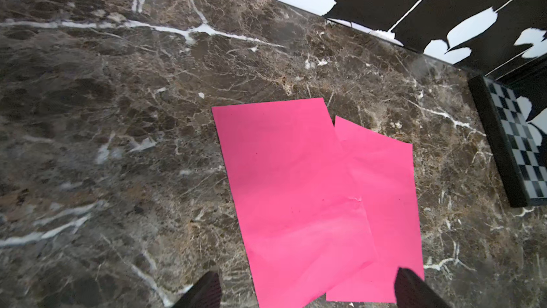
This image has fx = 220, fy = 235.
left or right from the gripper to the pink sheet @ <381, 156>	right
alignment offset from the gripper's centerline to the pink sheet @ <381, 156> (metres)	right: 0.11; down: 0.06
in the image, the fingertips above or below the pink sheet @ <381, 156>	below
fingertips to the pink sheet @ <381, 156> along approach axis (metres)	0.23
